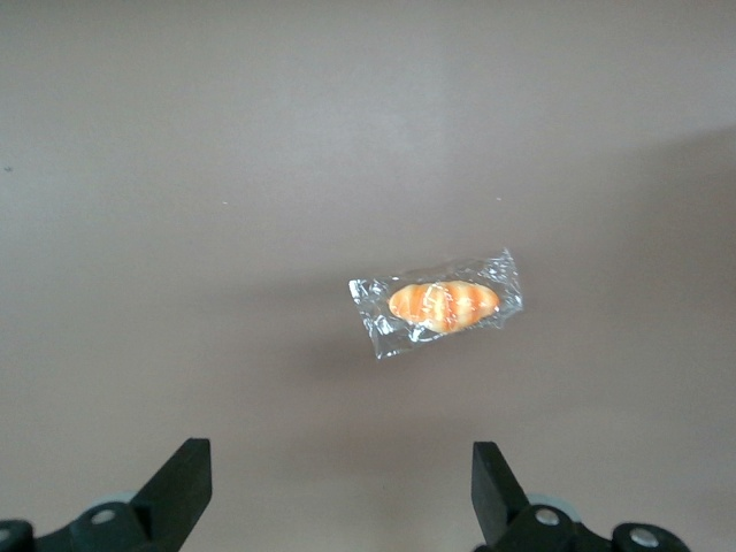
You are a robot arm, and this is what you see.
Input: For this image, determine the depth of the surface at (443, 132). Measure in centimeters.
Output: 52.0 cm.
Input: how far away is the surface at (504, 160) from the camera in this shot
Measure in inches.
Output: 20.8 in.
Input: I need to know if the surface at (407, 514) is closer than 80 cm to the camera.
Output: Yes.
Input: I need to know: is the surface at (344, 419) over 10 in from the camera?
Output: Yes.
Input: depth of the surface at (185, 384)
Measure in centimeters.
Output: 59.0 cm.
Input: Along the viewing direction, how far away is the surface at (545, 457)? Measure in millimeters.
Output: 612 mm.
